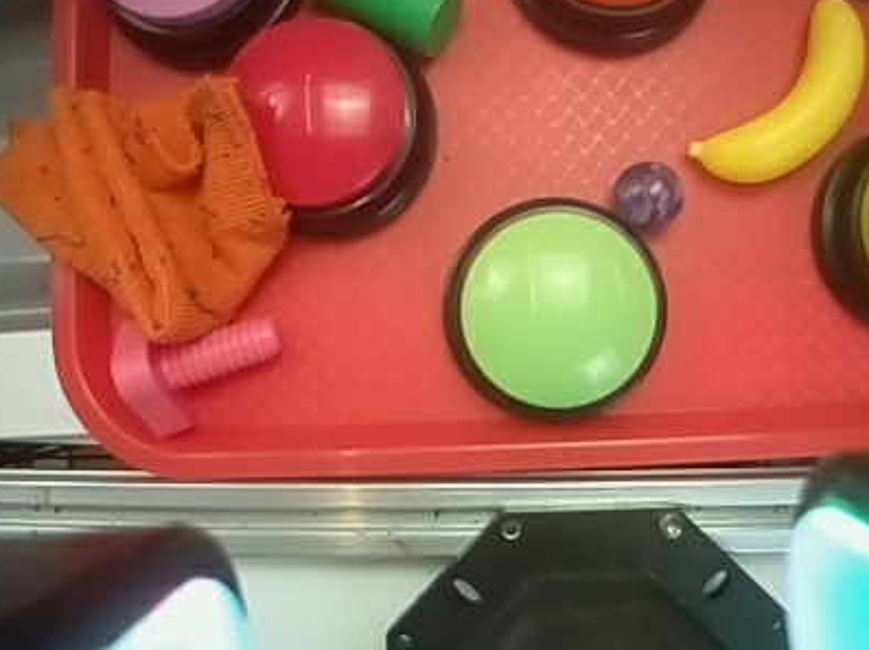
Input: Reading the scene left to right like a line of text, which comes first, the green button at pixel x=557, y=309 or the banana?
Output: The green button.
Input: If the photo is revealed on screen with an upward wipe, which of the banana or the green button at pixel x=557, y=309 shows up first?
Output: The green button.
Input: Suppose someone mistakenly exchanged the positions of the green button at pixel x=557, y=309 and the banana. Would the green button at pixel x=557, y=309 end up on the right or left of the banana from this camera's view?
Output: Right.
